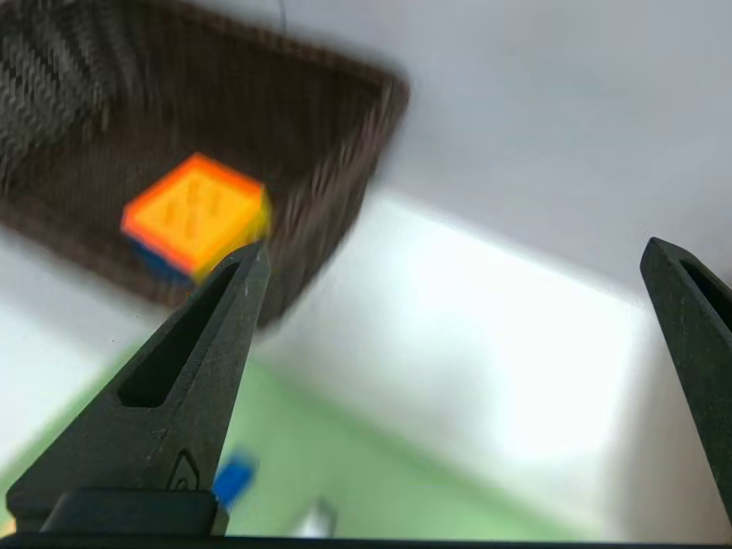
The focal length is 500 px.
So is the spot at pixel [516, 483] further from the camera than 60 centimeters, would you say? Yes or no?
no
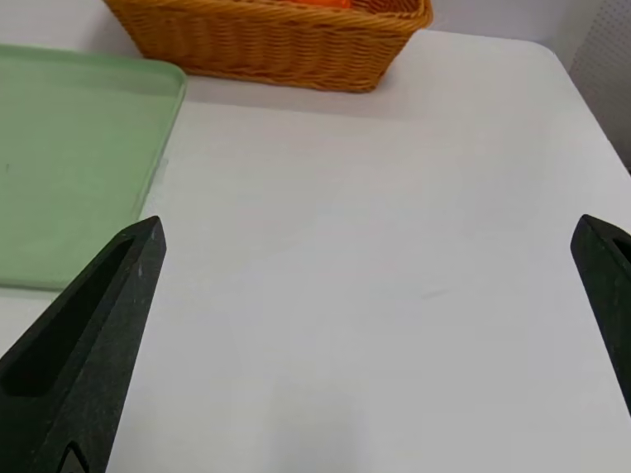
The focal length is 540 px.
So is the spot at pixel [365, 419] further from the camera than 18 centimeters, would you say? Yes or no?
yes
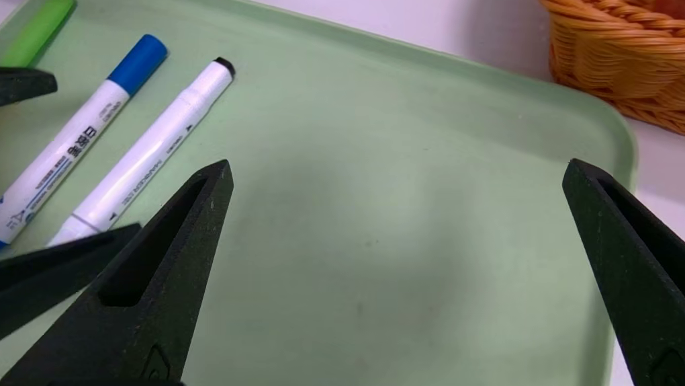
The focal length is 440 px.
So is the spot at pixel [488, 95] further from the camera than 10 centimeters, would you say? Yes or no?
yes
